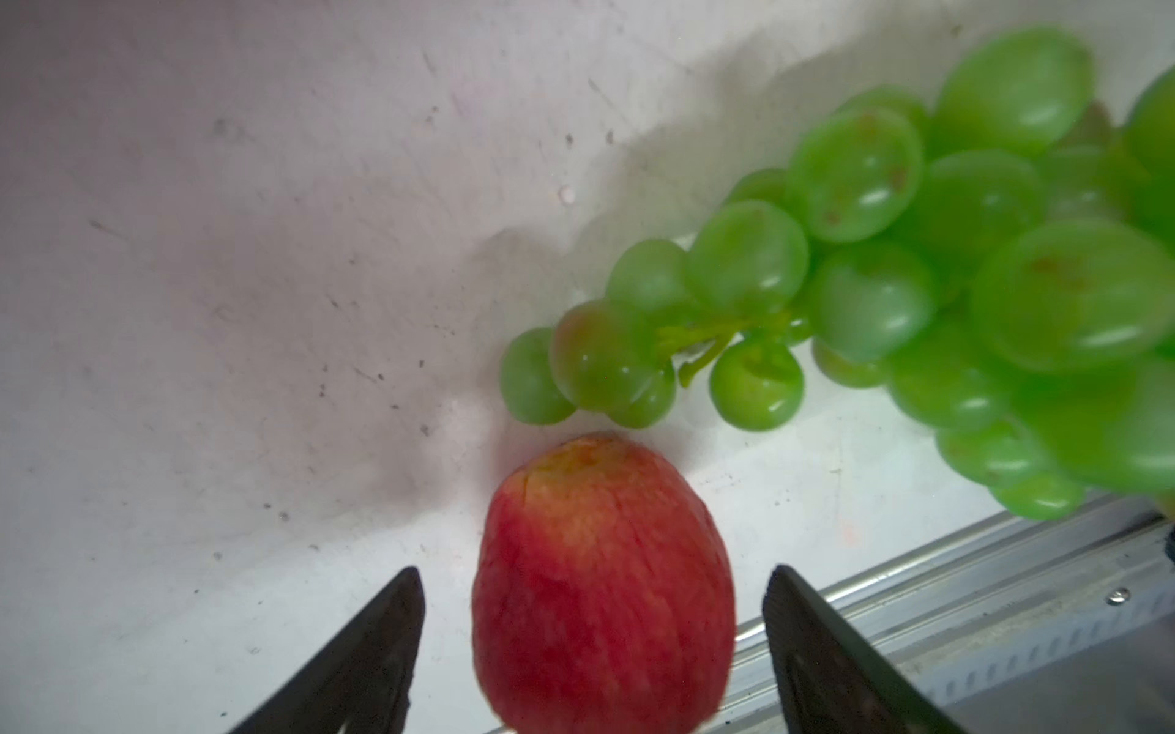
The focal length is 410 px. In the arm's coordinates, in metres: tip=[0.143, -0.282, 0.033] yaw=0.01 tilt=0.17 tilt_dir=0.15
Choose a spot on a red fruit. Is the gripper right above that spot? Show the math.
Red fruit: at (601, 585)
Where the gripper would land: (569, 513)
Offset right in the picture: about 0.000 m
Offset up in the picture: about 0.027 m (measured parallel to the ground, though from here the point appears below the landing spot)
Picture right, in the arm's axes = (cos(yaw), sin(yaw)) = (cos(0.01), sin(0.01)) = (1.000, 0.010)
Picture up, in the arm's axes = (-sin(yaw), cos(yaw)) = (-0.010, 1.000)
Move = offset right * picture right + offset up * picture up = 0.000 * (1.000, 0.010) + 0.027 * (-0.010, 1.000) = (0.000, 0.027) m
Target = tip + move = (0.143, -0.282) + (0.000, 0.027) = (0.143, -0.255) m
Length of the move = sqrt(0.000^2 + 0.027^2) = 0.027 m
Lined up (within 0.02 m)? 0.027 >= 0.02, so no
